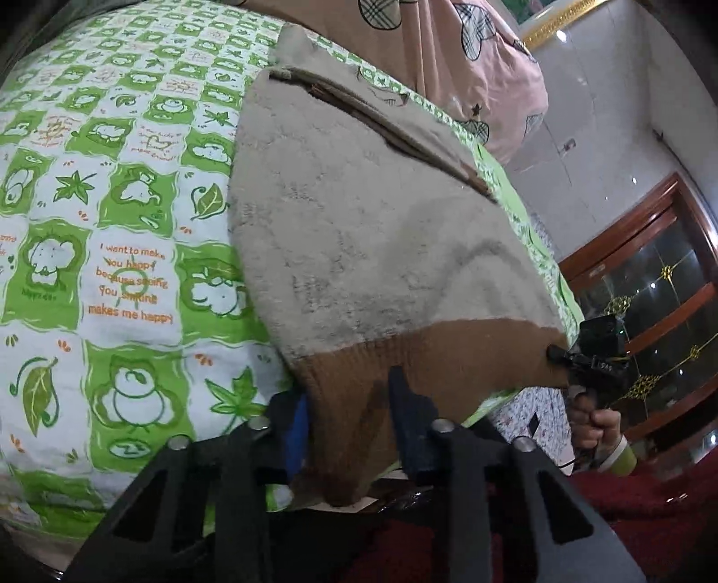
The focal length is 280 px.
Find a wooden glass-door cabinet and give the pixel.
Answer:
[650,291]

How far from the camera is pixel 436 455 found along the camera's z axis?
68 millimetres

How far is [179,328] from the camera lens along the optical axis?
89 mm

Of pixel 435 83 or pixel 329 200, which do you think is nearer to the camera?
pixel 329 200

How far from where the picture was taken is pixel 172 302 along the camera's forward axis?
91 mm

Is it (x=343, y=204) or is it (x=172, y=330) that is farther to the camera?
(x=343, y=204)

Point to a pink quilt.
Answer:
(448,54)

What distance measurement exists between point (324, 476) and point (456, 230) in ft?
0.790

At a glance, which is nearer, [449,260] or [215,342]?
[215,342]

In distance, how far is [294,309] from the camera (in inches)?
4.77

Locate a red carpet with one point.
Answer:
(650, 502)

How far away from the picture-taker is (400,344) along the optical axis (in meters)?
0.143

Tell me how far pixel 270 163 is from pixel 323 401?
0.149 m

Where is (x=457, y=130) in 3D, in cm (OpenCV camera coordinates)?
(30.5, -50.4, 66.5)

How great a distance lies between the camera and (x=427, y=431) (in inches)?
3.03

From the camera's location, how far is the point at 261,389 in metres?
0.102

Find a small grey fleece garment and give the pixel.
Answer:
(359, 233)

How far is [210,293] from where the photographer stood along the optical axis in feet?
0.339

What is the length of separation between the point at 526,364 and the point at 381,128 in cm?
33.1

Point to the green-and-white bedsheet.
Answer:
[112, 224]

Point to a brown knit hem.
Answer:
(404, 358)

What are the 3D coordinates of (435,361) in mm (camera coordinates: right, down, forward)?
(47, 35, 154)

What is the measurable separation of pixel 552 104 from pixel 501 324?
1.533 metres
